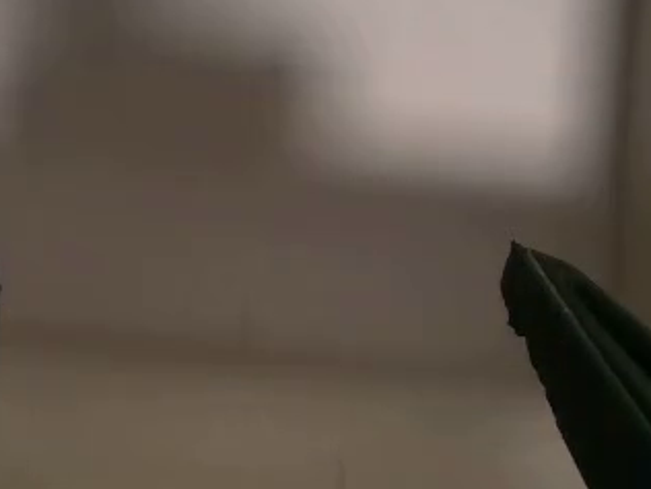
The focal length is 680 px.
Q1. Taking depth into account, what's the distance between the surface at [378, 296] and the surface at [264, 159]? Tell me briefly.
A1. They're about 7.3 cm apart.

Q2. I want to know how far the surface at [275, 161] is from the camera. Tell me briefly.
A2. I'd estimate 28.3 cm.

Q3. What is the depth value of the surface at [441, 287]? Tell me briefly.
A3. Its depth is about 29.0 cm.

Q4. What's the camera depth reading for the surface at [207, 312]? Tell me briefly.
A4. Estimated at 27.6 cm.

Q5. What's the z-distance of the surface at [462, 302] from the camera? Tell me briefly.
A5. The depth is 29.1 cm.

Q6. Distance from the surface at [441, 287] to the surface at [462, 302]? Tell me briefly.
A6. Straight line: 1.1 cm.

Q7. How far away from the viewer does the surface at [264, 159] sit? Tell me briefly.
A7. It's roughly 28.3 cm from the lens.

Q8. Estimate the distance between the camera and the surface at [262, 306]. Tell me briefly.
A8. Its depth is about 28.1 cm.

